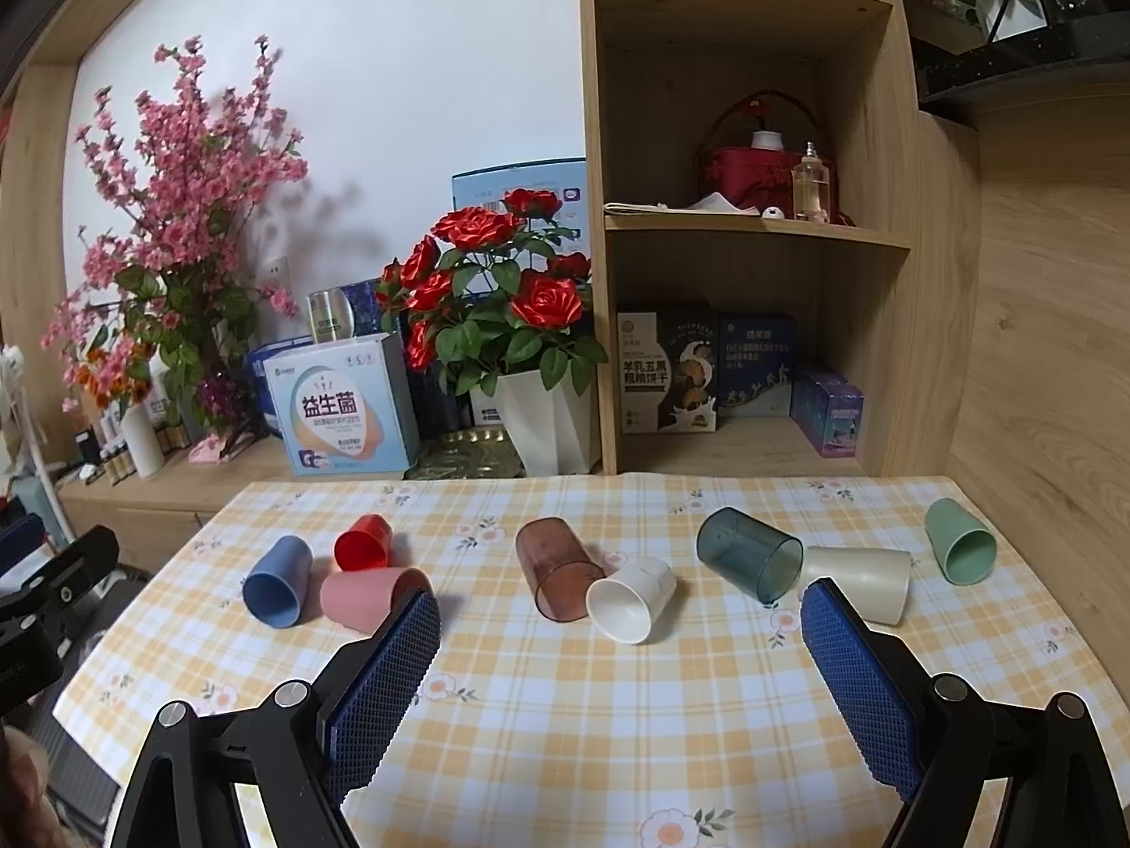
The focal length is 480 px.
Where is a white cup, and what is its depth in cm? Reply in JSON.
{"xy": [626, 602], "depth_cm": 42.3}
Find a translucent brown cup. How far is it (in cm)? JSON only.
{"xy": [556, 564], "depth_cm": 41.7}
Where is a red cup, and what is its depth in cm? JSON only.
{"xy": [361, 550], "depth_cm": 49.5}
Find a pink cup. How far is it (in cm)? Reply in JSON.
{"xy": [357, 602], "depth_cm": 38.6}
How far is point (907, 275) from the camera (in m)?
0.533
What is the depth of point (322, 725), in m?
0.061
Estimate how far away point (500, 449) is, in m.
0.848
